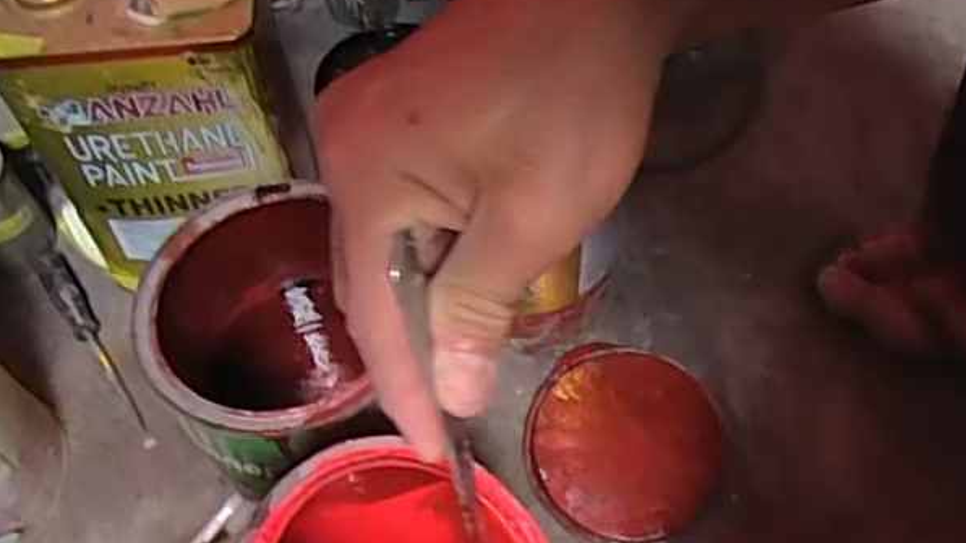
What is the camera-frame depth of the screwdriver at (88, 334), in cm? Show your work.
Opposite edges: (42, 252), (153, 445)
Actual size across the line of sight ≈ 17.3 cm
Size in pixels = √((153 - 42)² + (445 - 252)²) = 223 px
Focal length ≈ 910 px
Distance from the camera = focal length · actual size / size in pixels = 910 · 17.3 / 223 = 70.6 cm
